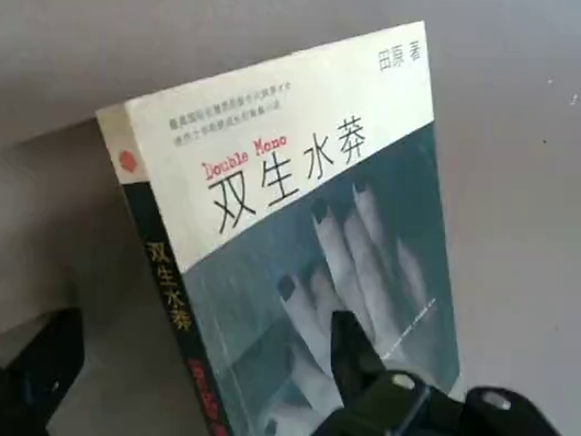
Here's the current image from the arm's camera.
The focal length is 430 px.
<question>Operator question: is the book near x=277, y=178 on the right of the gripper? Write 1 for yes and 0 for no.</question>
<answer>1</answer>
